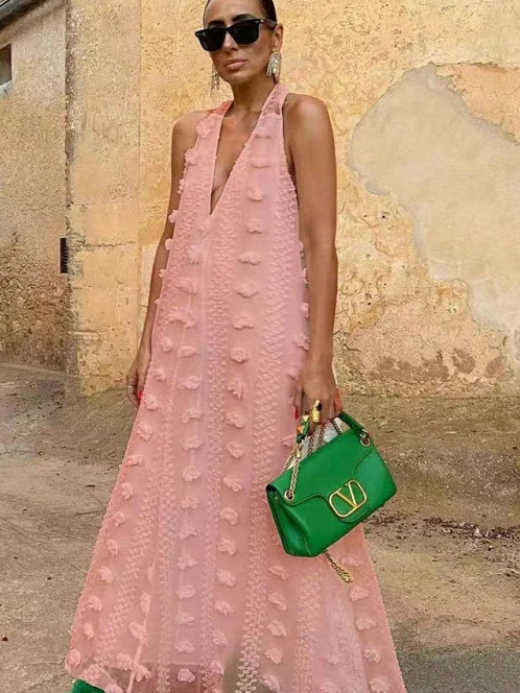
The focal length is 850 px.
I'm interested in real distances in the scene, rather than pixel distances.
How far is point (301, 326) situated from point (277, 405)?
0.60ft

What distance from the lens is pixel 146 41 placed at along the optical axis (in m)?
5.86

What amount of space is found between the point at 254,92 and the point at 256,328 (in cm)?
55

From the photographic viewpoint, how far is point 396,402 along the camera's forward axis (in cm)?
473

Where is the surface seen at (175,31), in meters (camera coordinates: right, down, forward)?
(-0.56, -2.08, 5.68)

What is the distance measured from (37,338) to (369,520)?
7444 millimetres

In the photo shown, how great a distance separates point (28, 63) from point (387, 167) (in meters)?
7.42

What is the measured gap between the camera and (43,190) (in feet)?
34.5

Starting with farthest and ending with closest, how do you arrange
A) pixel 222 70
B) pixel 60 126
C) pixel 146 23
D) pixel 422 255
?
pixel 60 126 > pixel 146 23 > pixel 422 255 > pixel 222 70

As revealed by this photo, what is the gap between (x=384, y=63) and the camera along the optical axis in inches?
188

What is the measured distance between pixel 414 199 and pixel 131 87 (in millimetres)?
2398

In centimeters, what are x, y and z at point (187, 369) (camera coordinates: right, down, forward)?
(-17, 5, 195)

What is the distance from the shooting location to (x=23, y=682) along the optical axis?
2.24 metres

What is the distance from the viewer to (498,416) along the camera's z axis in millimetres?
4390

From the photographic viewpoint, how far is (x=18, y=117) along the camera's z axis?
11077mm

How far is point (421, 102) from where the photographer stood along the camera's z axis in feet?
15.3

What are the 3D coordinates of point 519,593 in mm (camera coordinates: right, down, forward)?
(927, 883, 3033)

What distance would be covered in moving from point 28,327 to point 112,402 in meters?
5.21

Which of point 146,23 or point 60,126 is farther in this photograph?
point 60,126

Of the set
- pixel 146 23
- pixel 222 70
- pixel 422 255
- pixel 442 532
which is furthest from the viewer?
pixel 146 23

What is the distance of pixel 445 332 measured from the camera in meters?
4.63

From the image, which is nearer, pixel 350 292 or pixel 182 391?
pixel 182 391
